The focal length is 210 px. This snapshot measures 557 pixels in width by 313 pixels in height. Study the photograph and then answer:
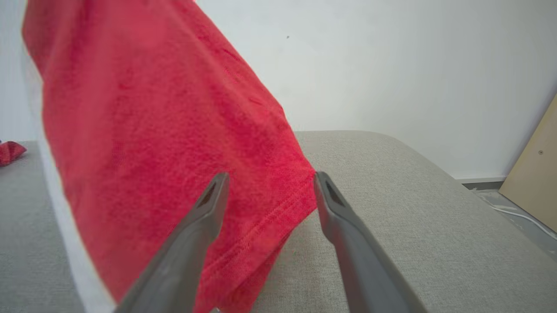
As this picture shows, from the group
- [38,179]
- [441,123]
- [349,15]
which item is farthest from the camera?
[441,123]

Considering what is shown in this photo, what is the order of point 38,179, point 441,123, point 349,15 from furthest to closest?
point 441,123, point 349,15, point 38,179

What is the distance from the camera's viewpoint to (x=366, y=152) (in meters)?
0.408

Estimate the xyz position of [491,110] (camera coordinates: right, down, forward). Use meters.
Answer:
(0.663, -0.196, 0.644)

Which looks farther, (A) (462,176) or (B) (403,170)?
(A) (462,176)

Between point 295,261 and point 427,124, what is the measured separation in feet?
2.205

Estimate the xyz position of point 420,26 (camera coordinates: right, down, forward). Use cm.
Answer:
(36.5, -38.1, 54.0)

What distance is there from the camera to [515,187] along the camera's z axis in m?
0.746

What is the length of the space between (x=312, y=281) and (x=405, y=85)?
629mm

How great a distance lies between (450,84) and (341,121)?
1.080ft

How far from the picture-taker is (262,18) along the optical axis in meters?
0.518

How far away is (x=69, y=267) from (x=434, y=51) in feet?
2.755

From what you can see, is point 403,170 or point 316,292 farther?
point 403,170

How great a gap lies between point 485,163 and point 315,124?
0.638m

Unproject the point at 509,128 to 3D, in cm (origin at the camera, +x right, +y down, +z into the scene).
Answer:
(76.0, -14.6, 67.4)

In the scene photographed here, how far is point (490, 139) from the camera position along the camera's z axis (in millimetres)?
689

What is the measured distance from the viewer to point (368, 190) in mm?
299

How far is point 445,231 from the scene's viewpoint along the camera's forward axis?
0.239 metres

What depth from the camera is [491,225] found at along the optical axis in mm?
247

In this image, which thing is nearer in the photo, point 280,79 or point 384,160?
point 384,160

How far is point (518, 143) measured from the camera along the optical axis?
2.301 feet

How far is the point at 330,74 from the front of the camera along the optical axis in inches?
22.93

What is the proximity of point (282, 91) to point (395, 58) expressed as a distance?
0.318 m
